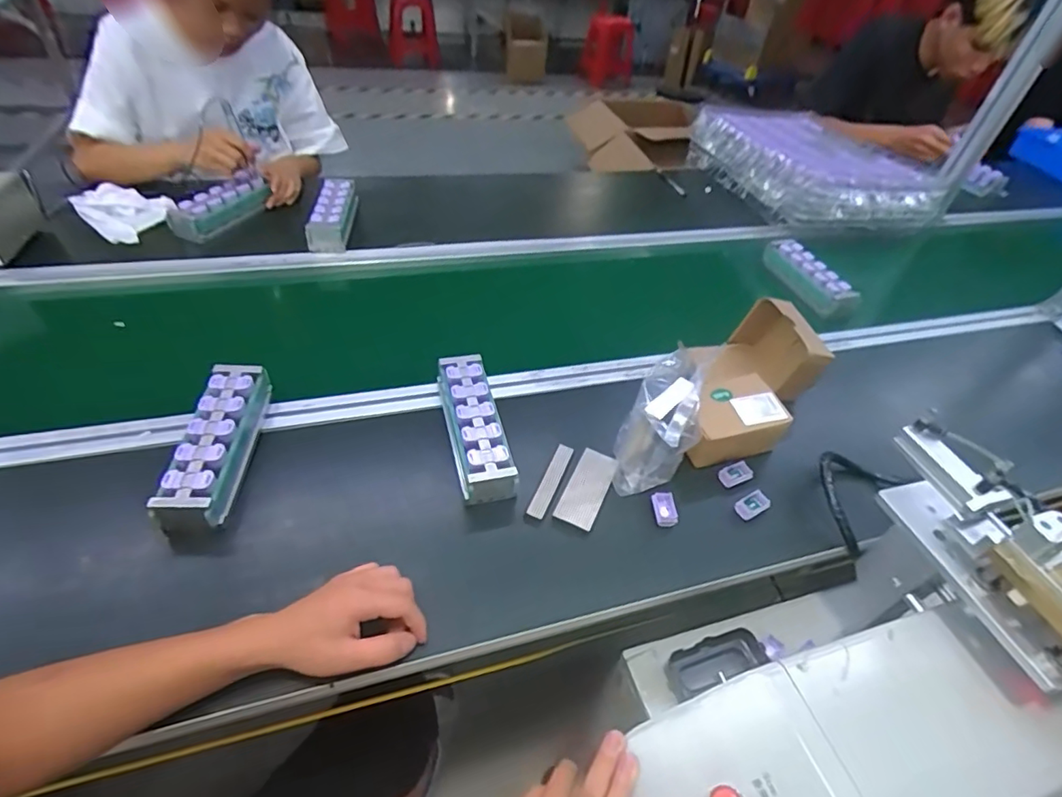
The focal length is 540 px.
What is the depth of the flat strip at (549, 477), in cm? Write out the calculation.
Opposite edges: (568, 446), (532, 517)
Physical span ≈ 9.1 cm
Span in the image = √((568 - 532)² + (517 - 446)²) = 80 px
Distance = focal length · physical span / span in the image = 540 · 9.1 / 80 = 61.4 cm
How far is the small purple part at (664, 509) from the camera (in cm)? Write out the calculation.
Opposite edges: (660, 491), (669, 527)
Physical span ≈ 4.2 cm
Span in the image = √((669 - 660)² + (527 - 491)²) = 37 px
Distance = focal length · physical span / span in the image = 540 · 4.2 / 37 = 61.3 cm
